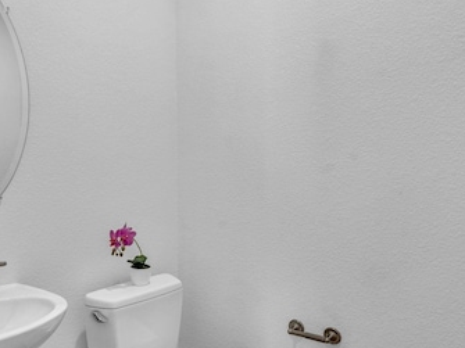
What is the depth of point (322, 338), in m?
1.380
